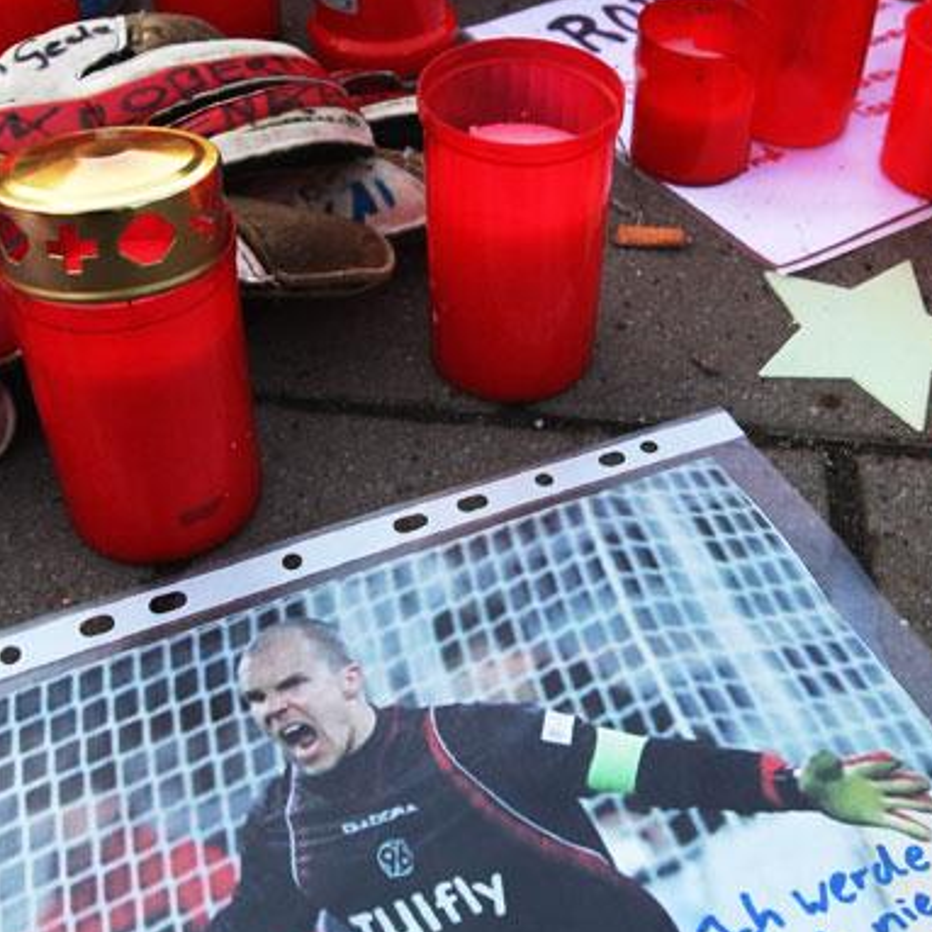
Depth to the red candle in glass holder at (x=132, y=334), please. Answer: It's 48.8 cm away.
What's the end-to-end length of the red candle in glass holder at (x=132, y=334)? Answer: I'd guess 11.4 cm.
Teleop here, how wide is the red candle in glass holder at (x=132, y=334) so I can set the jaws? Answer: Something like 5.8 cm.
What distance separates the gold candle lid at (x=108, y=212) from the camera? Answer: About 46.4 cm from the camera.
